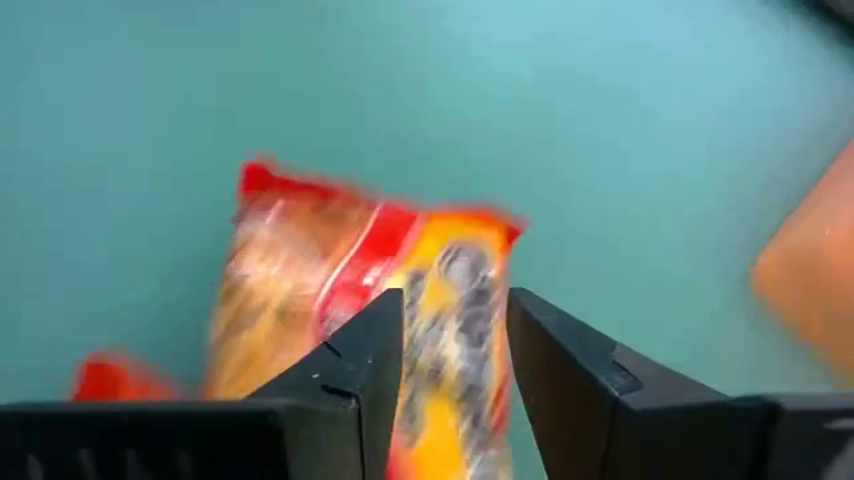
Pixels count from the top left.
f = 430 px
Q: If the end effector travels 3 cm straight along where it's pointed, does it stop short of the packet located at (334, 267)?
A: Yep
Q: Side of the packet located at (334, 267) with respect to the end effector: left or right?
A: Left, I think.
